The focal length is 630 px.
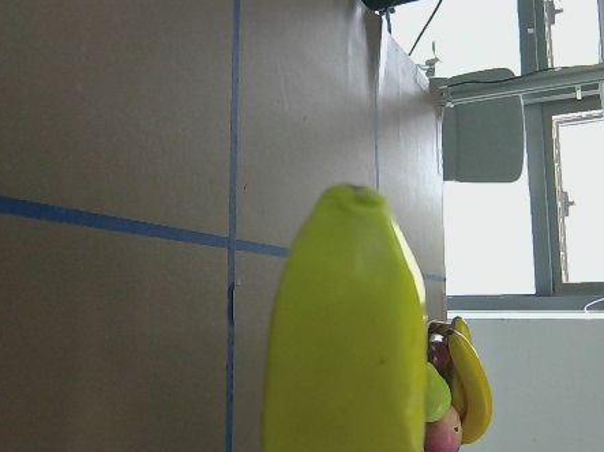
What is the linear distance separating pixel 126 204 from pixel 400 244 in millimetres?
373

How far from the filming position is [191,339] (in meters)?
0.527

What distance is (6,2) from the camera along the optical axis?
381 millimetres

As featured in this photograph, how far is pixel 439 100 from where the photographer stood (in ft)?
4.348

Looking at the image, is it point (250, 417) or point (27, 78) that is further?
point (250, 417)

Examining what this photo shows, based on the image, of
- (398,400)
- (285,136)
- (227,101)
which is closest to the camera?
(398,400)

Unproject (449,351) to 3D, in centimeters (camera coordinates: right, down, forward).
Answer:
(23.5, 20.1, 101.2)

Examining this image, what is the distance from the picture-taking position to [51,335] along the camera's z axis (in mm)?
399

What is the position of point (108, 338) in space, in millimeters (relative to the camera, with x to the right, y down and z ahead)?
(-135, 79, 444)

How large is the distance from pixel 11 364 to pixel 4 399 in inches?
0.79

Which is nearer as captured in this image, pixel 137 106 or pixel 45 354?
pixel 45 354

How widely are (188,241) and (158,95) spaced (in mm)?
122

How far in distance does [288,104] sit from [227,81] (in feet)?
0.404

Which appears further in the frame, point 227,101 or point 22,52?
point 227,101

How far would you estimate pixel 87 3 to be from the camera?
44.2 cm

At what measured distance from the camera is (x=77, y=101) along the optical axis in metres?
0.429

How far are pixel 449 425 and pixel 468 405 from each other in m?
0.052

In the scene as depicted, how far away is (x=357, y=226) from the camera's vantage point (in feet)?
0.403

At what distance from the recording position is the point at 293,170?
0.713 meters

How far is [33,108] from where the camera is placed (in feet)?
1.299

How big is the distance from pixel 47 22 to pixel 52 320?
19.3 centimetres

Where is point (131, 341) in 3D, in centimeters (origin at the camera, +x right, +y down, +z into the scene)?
(-12.5, 8.4, 46.4)

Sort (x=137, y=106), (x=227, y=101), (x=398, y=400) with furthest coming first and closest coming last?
(x=227, y=101) > (x=137, y=106) > (x=398, y=400)
